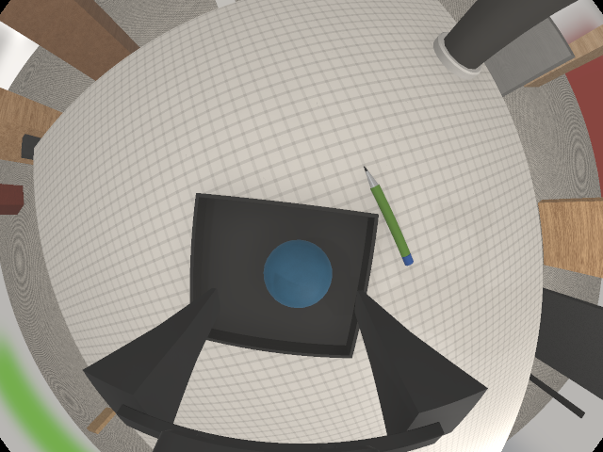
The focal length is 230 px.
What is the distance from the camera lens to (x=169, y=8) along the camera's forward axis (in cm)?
110.0

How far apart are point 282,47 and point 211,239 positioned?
0.27 m

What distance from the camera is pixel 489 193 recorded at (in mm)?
255

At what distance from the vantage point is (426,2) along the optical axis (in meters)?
0.24

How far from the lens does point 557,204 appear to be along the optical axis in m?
0.98

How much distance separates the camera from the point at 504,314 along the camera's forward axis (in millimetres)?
265

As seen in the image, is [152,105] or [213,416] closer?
[152,105]

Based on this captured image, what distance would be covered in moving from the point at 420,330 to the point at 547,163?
96.37 inches

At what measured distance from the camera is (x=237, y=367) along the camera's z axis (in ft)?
0.86

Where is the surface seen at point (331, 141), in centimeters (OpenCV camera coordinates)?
(3.4, -9.7, 25.1)

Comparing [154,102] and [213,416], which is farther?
[213,416]

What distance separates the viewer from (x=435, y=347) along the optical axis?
0.26 meters

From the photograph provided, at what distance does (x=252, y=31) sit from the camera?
242 mm

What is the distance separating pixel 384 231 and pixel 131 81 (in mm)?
438

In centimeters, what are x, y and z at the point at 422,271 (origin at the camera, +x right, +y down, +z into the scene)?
(15.3, 5.8, 25.9)

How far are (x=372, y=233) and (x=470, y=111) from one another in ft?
0.84
